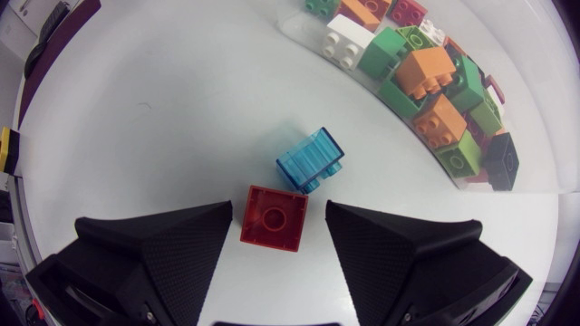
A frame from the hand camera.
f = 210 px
For grasp planning: is the width of the small red square duplo brick seen at (275,206) more than 2 cm? yes
To place the green duplo brick seen at (385,52) at the small red square duplo brick seen at (275,206), would a person move it down or up in the picture? down
Is the green duplo brick seen at (385,52) on the right-hand or left-hand side of the small red square duplo brick seen at (275,206) in this picture? right
